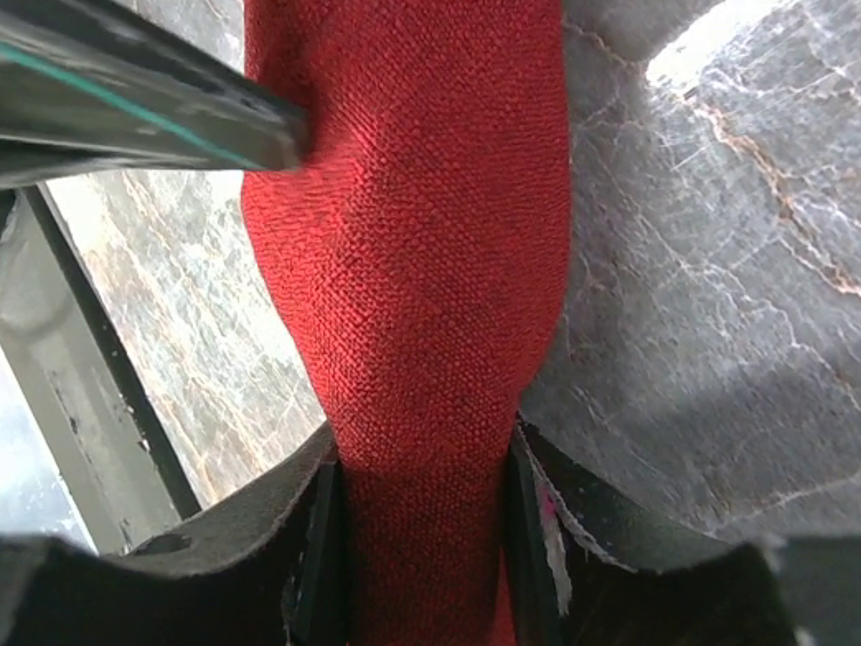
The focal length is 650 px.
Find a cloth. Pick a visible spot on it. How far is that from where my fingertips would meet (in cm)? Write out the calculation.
Where the fingertips would meet: at (430, 421), depth ≈ 14.9 cm
Cloth: at (411, 251), depth ≈ 9.8 cm
Forward = object depth - fingertip depth = 9.8 - 14.9 = -5.1 cm
Right of the fingertips ≈ -0.2 cm
Down from the fingertips ≈ -3.3 cm
Straight-line distance = √(forward² + right² + down²) = √((-5.1)² + (-0.2)² + (-3.3)²) = 6.1 cm
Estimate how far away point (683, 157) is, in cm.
11.1
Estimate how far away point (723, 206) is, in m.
0.11
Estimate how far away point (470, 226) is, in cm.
10.0
